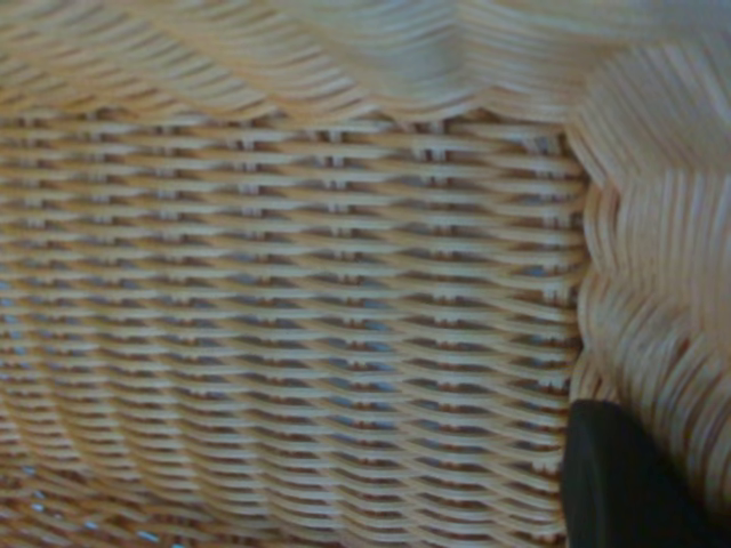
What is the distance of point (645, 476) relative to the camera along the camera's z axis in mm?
98

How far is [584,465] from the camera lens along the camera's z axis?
11.0 centimetres

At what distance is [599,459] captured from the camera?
0.338ft

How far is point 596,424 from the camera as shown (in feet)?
0.372

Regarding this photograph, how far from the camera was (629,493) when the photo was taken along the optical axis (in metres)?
0.094

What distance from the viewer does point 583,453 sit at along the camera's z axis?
110 millimetres

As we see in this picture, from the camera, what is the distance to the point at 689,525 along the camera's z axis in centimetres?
8.8

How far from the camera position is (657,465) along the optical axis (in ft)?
0.330
